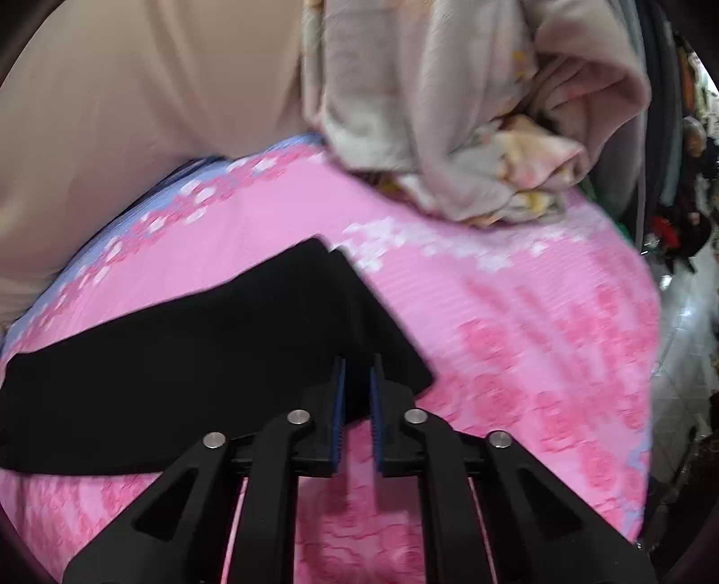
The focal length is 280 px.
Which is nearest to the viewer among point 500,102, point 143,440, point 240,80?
point 143,440

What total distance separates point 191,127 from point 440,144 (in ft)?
1.286

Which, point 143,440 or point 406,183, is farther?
point 406,183

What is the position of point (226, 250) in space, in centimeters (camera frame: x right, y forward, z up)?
(-15.4, 29.4, 5.1)

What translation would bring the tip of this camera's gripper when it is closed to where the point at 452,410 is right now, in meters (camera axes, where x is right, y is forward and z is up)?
(0.059, 0.032, -0.038)

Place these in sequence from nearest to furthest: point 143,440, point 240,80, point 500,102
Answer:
point 143,440 → point 500,102 → point 240,80

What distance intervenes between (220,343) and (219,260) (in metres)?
0.144

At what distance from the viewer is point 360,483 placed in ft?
0.418

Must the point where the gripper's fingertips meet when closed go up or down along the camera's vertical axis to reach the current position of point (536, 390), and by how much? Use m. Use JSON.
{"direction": "down", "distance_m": 0.033}

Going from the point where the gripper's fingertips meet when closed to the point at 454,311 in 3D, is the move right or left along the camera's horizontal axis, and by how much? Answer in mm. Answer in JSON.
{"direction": "right", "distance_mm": 75}

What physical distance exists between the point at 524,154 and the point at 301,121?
349mm

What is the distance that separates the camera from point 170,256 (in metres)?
0.313

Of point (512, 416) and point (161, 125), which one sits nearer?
point (512, 416)

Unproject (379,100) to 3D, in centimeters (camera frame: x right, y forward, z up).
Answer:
(2.5, 28.5, 24.3)

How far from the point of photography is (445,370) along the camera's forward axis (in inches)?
7.07

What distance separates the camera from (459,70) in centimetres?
18.6

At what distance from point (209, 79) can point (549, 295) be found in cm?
53.1

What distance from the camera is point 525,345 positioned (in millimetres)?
187

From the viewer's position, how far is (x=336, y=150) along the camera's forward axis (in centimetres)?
32.8

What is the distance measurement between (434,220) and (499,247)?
76 mm

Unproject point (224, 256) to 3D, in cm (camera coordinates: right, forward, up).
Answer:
(-15.2, 28.7, 4.4)

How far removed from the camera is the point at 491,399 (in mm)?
163

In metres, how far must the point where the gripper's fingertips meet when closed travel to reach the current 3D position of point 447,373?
0.080

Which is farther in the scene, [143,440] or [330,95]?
[330,95]

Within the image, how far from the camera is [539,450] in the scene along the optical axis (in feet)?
0.441

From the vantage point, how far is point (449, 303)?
0.706 feet

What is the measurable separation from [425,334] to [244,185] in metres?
0.356
